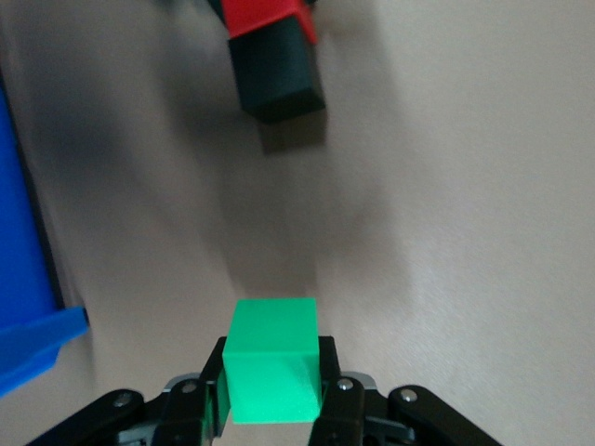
Q: To get the green cube seen at 273,358 to the black cube seen at 279,80, which way does it have to go in the frame: down or up?
A: up
Q: Does the green cube seen at 273,358 have a width below 0.5 inches? Write 1 for yes and 0 for no.
A: 0
